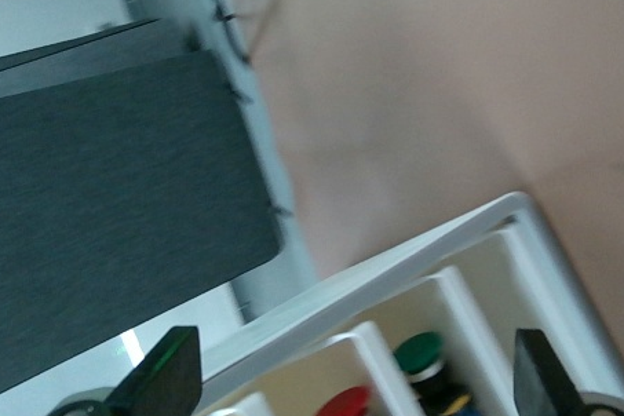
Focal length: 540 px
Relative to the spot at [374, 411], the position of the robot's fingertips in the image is higher.
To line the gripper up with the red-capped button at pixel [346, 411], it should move 1.5 centimetres to the left and 9.4 centimetres down.
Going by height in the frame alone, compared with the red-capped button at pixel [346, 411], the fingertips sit higher.
